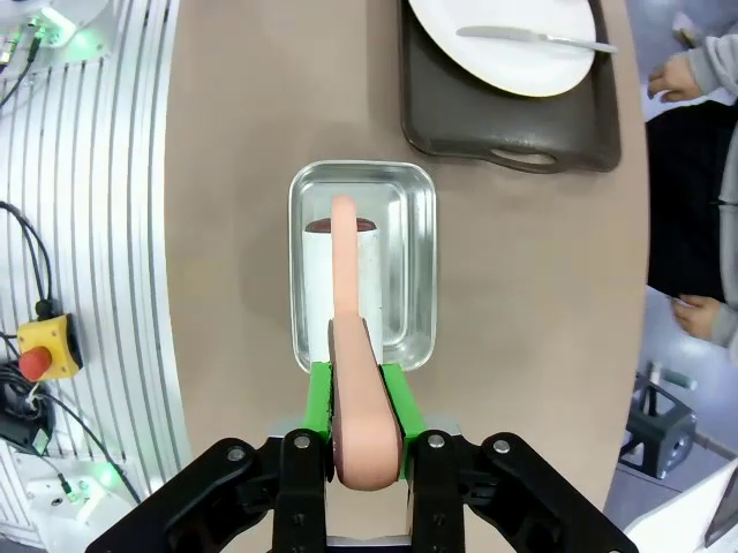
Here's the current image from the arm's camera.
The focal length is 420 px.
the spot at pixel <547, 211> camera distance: 0.447 metres
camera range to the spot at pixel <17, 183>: 0.428 metres
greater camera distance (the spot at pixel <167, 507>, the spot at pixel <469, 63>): the spot at pixel <469, 63>
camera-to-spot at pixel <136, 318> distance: 0.501 metres
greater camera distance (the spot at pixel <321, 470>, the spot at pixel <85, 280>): the spot at pixel <85, 280>
